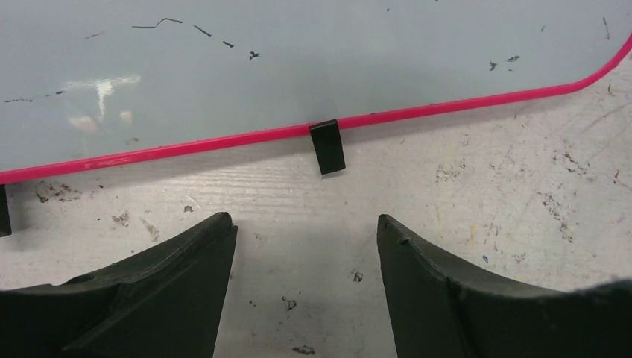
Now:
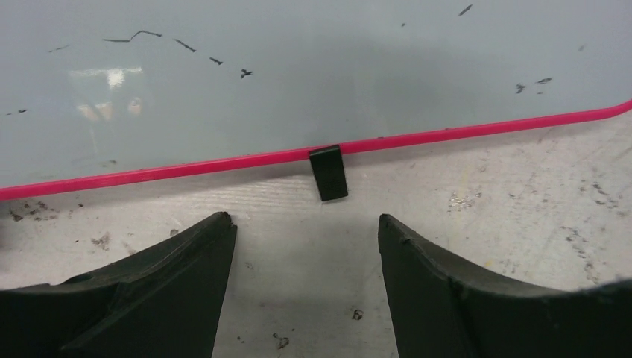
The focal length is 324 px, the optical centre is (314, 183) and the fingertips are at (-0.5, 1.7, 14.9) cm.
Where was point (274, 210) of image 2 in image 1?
[279, 185]
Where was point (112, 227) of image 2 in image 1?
[130, 205]
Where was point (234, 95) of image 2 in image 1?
[241, 75]
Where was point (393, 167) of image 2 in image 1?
[385, 143]
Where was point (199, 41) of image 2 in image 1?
[214, 26]
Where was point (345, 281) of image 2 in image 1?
[345, 248]
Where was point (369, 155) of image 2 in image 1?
[363, 131]
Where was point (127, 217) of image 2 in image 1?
[143, 195]
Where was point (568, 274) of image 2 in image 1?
[545, 234]
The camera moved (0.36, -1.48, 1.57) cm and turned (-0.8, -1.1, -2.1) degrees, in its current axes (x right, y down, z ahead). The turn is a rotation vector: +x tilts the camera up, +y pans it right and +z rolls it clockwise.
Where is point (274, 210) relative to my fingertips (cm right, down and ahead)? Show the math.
In image 1: (279, 185)
Lens distortion: small
Without the rotation = (279, 185) rotated by (0.8, 1.1, 2.1) degrees = (285, 179)
Disparity in y = 179 - 210 = -31 px
Pixels from centre = 179 - 183 = -4 px
Depth = (focal length * move down - pixels from centre * move ahead) / disparity = (324 * (-1.48) - (-4) * 1.57) / (-31) = (-479.52 - (-6.28)) / (-31) = -473.24 / (-31) = 15.3 cm
Right of the camera = (x - centre x) * depth / focal length = (274 - 314) * 15.3 / 324 = -1.9 cm
Down from the camera = (y - centre y) * depth / focal length = (210 - 183) * 15.3 / 324 = 1.3 cm
From the fingertips = (right, down, depth) - fingertips = (-1.9, 1.3, 15.3) - (-0.5, 1.7, 14.9) = (-1.4, -0.4, 0.4) cm
If I closed now, would that point be between the fingertips? maybe
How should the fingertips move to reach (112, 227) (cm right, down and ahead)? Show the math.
In image 1: (130, 205)
Lens distortion: small
Without the rotation = (130, 205) rotated by (0.8, 1.1, 2.1) degrees = (138, 194)
Disparity in y = 194 - 227 = -33 px
Pixels from centre = 194 - 183 = 11 px
Depth = (focal length * move down - pixels from centre * move ahead) / disparity = (324 * (-1.48) - 11 * 1.57) / (-33) = (-479.52 - 17.27) / (-33) = -496.79 / (-33) = 15.1 cm
Right of the camera = (x - centre x) * depth / focal length = (112 - 314) * 15.1 / 324 = -9.4 cm
Down from the camera = (y - centre y) * depth / focal length = (227 - 183) * 15.1 / 324 = 2.1 cm
From the fingertips = (right, down, depth) - fingertips = (-9.4, 2.1, 15.1) - (-0.5, 1.7, 14.9) = (-8.9, 0.4, 0.2) cm
If I closed now, would that point be between the fingertips? no
